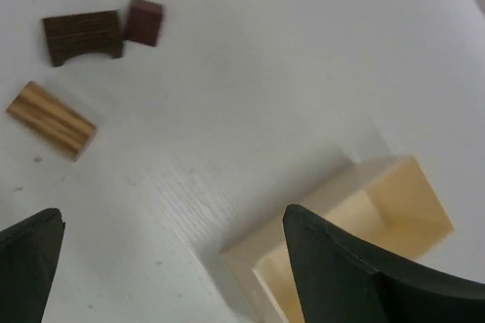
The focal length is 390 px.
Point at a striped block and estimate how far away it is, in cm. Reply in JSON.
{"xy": [52, 119], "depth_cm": 28.6}
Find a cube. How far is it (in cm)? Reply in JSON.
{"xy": [144, 20], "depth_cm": 32.1}
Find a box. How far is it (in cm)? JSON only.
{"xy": [408, 212], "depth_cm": 33.8}
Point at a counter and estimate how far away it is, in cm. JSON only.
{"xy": [195, 124], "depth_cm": 34.0}
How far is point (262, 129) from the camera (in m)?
0.354
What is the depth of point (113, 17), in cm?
30.3
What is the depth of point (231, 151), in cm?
34.5
